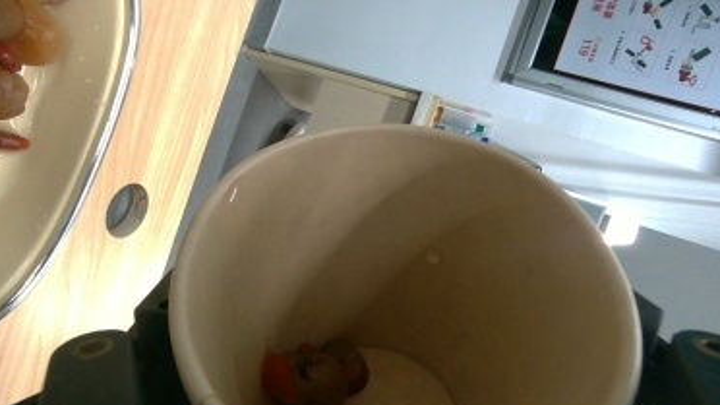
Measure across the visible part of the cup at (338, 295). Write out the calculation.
Actual span: about 7.7 cm
Edges: (169, 295), (630, 295)
Span in pixels = 630 - 169 = 461 px
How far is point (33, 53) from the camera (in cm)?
12.6
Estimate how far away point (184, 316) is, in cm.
6.7
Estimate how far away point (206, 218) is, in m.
0.077
